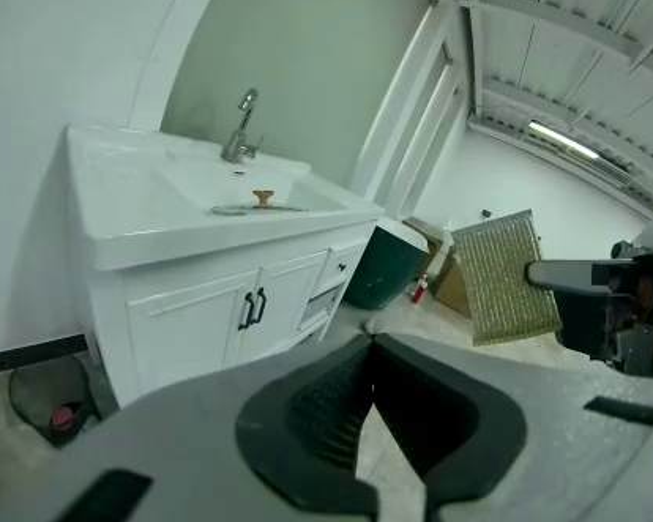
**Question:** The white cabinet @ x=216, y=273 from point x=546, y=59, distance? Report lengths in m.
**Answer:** ~3.53 m

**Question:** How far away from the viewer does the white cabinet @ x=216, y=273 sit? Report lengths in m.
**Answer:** ~0.46 m

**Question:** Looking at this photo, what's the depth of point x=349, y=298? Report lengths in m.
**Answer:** ~1.79 m

